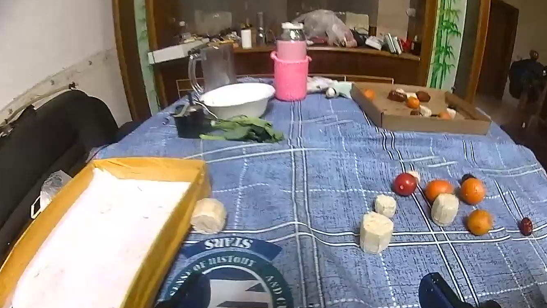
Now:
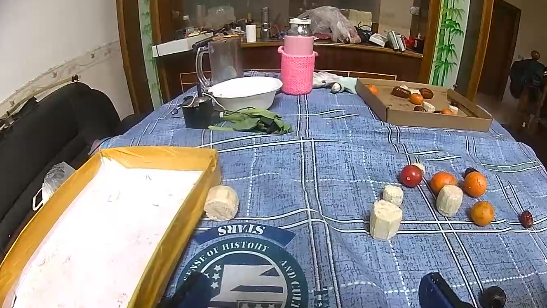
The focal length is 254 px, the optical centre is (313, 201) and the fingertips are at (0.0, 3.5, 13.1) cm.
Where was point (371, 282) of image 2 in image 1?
[358, 299]
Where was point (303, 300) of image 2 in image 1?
out of view
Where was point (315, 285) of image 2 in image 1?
[301, 302]
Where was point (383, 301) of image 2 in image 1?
out of view
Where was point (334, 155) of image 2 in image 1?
[325, 164]
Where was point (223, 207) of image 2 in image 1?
[210, 221]
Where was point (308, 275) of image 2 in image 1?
[295, 291]
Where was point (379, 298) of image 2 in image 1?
out of view
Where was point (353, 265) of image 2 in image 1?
[340, 281]
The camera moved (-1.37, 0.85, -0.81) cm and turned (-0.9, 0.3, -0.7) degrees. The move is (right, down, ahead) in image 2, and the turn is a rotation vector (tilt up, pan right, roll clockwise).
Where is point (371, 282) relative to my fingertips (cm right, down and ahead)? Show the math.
Match in image 1: (358, 299)
Lens distortion: small
Corrected for the turn = (358, 299) rotated by (0.9, -0.3, 0.7) degrees = (355, 295)
Disparity in x = 355 - 371 = -16 px
Pixels from centre = 355 - 313 = 42 px
Depth = (focal length * move right - pixels from centre * move ahead) / disparity = (254 * (-1.37) - 42 * (-0.81)) / (-16) = (-347.98 - (-34.02)) / (-16) = -313.96 / (-16) = 19.6 cm
Right of the camera ~ 4.7 cm
Down from the camera ~ 6.6 cm
Offset = (right, down, depth) - fingertips = (4.7, 6.6, 19.6) - (0.0, 3.5, 13.1) = (4.7, 3.1, 6.5) cm
If I closed now, would that point be between the fingertips? no
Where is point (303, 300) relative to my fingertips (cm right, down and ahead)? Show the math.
Match in image 1: out of view, so can't triangulate
Depth ~ 19.9 cm
Right of the camera ~ -0.8 cm
Down from the camera ~ 8.2 cm
Offset = (right, down, depth) - fingertips = (-0.8, 8.2, 19.9) - (0.0, 3.5, 13.1) = (-0.8, 4.7, 6.8) cm
If I closed now, would that point be between the fingertips? no
